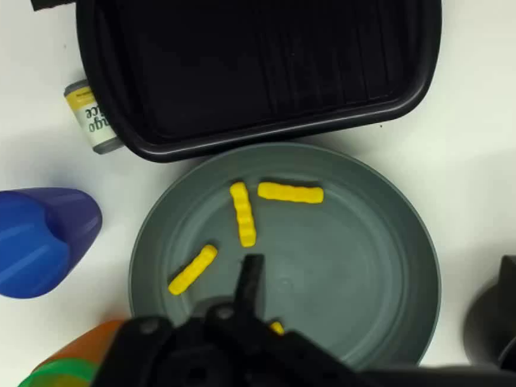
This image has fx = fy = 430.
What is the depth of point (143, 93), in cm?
33.9
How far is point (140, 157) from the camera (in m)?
0.360
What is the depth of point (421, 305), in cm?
35.8
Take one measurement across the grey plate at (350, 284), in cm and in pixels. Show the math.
Physical size ≈ 23.3 cm
Edges: (150, 212), (438, 282)
Size in pixels = √((438 - 150)² + (282 - 212)²) = 296 px
